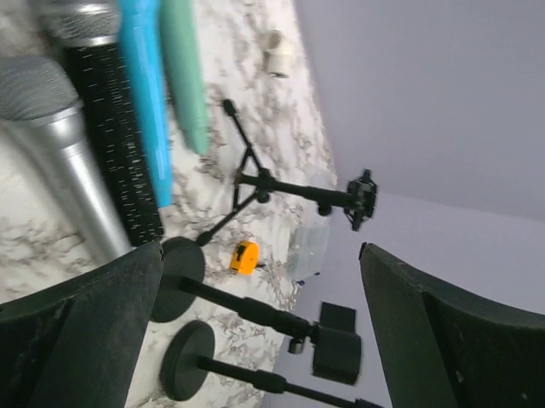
1. Which is closer to the end-of-arm tool, the black glitter microphone near [82, 27] or the green microphone near [176, 25]?
Considering the black glitter microphone near [82, 27] and the green microphone near [176, 25], the one nearest the gripper tips turns out to be the black glitter microphone.
2. What is the forward (approach-axis) distance from the jaw tips to the orange tape measure near [244, 259]?
Looking down the gripper's axis, the fingertips are behind the orange tape measure near [244, 259] by 210 millimetres.
3. Is the gripper to the left of the orange tape measure near [244, 259] in the image? Answer yes or no.
No.
